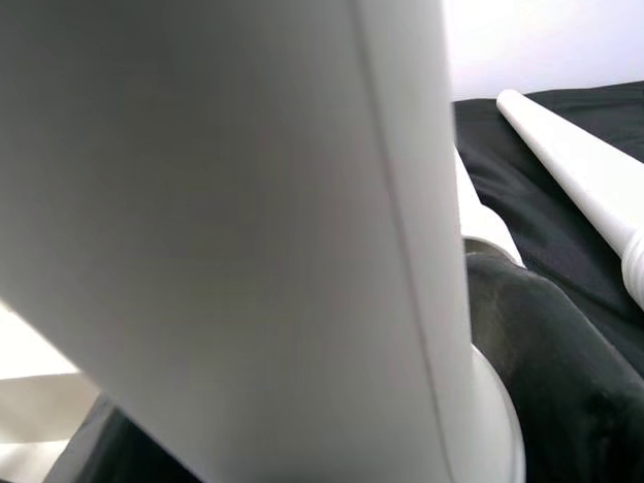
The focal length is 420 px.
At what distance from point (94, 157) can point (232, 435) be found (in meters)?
0.046

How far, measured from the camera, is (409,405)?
6.3 cm

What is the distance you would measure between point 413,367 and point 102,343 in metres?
0.042

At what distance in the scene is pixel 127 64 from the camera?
0.126ft

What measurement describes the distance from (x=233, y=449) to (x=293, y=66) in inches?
2.27

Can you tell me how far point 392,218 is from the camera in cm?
5.1

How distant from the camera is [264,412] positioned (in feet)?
0.204

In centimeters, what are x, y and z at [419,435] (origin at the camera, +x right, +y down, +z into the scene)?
(1.5, 3.0, 6.5)

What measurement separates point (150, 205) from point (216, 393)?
30mm

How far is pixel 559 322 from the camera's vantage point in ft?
0.210

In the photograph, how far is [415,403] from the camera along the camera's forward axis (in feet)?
0.206

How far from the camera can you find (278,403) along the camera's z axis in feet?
0.201

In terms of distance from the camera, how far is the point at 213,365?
5.7cm

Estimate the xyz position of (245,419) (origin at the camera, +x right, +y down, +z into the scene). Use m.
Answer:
(-0.012, 0.027, 0.063)

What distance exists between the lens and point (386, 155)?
0.048m

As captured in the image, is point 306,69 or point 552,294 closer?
point 306,69

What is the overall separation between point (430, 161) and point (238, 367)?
3.8 centimetres

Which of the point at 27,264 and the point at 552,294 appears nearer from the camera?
the point at 27,264

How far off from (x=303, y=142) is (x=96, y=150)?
21 millimetres

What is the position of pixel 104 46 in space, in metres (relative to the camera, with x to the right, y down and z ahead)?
(-0.020, -0.018, 0.038)
